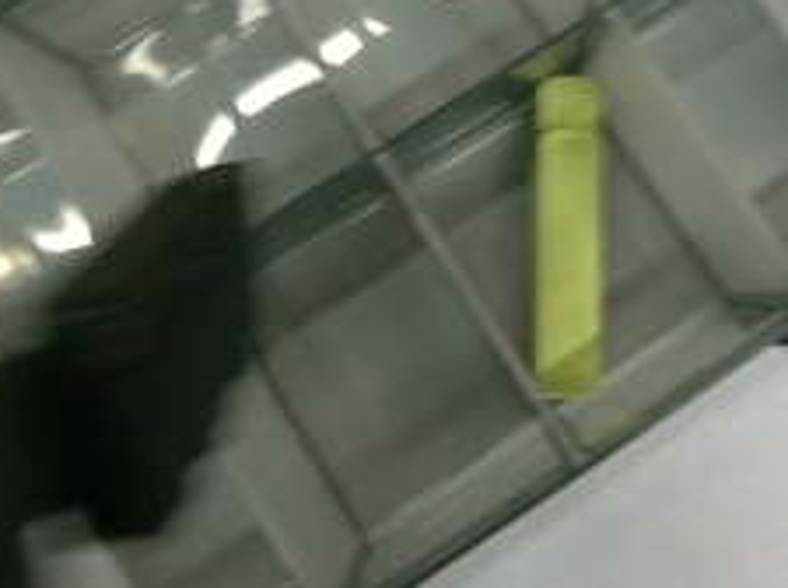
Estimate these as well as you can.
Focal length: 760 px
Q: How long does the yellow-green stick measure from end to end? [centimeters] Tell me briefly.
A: About 7 centimeters.
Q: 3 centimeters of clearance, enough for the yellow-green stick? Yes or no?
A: yes
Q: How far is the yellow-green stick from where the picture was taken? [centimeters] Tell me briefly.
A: Looks like 16 centimeters.
